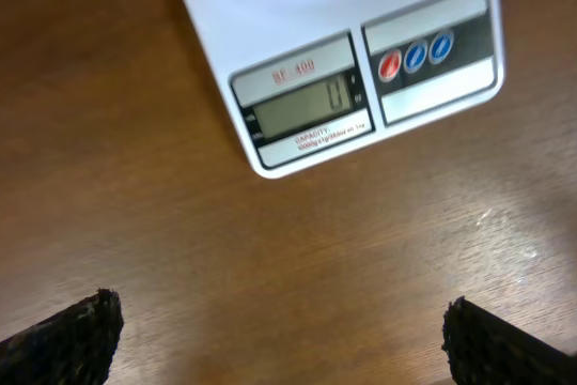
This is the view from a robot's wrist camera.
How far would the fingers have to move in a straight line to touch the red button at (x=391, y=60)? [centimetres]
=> 15.0
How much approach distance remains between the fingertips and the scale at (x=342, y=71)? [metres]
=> 0.125
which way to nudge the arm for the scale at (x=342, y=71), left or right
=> right
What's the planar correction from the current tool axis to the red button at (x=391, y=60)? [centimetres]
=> 5.6 right / 5.4 up
